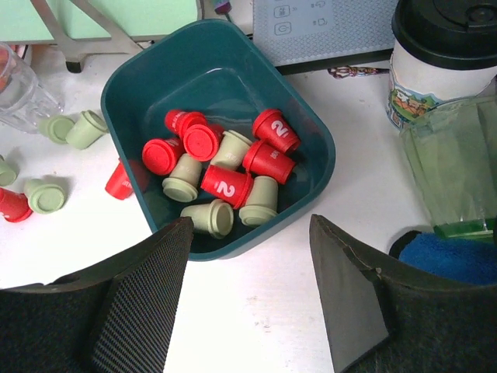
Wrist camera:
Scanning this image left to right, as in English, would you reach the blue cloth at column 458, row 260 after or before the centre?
after

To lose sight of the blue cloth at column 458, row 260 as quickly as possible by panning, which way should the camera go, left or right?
left

